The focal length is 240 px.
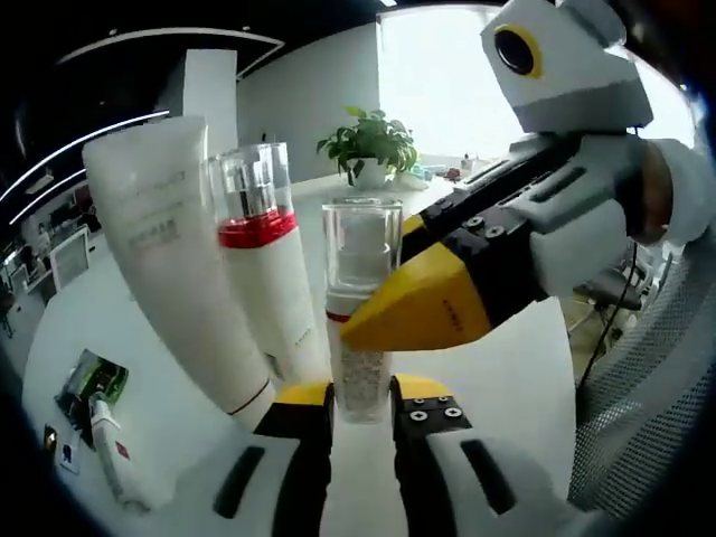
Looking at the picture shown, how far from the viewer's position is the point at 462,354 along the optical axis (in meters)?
0.18

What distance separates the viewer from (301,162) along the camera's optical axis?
9.010 feet

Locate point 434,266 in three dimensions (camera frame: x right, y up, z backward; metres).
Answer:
(0.019, 0.000, -0.062)

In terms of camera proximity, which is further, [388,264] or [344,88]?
[344,88]

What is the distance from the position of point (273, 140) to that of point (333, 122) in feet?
3.37

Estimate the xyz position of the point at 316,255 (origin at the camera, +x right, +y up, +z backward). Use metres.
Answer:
(-0.075, 0.021, -0.370)

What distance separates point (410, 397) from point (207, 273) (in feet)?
0.33

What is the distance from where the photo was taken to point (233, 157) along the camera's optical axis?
0.09m

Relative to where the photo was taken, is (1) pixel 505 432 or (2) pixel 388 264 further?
(1) pixel 505 432

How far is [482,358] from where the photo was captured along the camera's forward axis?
17.4 cm

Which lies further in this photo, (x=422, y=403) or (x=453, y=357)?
(x=453, y=357)

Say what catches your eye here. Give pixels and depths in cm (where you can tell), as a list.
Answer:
- green packet (87, 380)
- white tube (168, 257): 6.9 cm
- red-collared white pump bottle (266, 269): 10.6 cm
- potted plant (373, 145): 79.9 cm
- mesh chair (655, 392)
- white table (503, 369): 16.0 cm

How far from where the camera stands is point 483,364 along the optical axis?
0.17 meters

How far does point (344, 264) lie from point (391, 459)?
0.410ft

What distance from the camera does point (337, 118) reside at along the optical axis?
2285 mm

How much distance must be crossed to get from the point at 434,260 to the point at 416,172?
3.477ft

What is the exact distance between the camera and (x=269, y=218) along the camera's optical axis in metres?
0.11

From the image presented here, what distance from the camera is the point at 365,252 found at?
0.07m
